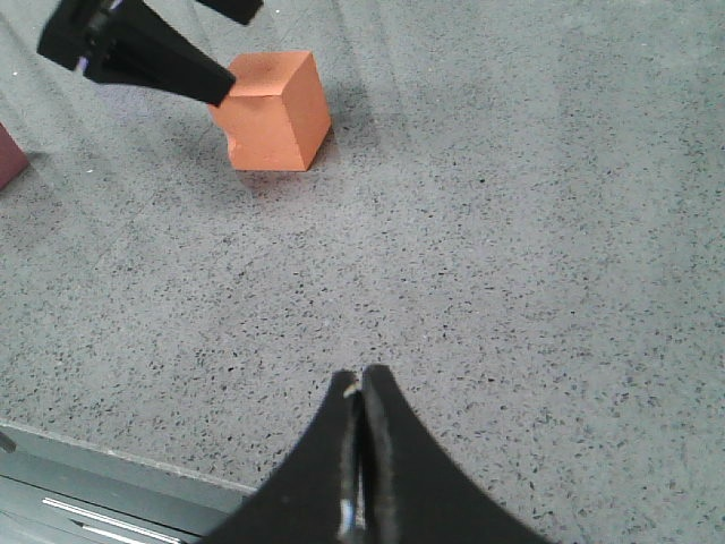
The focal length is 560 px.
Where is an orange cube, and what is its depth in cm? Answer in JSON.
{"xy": [273, 116], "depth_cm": 37.1}
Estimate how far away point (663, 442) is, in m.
0.22
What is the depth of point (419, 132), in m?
0.41
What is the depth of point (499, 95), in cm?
41.9
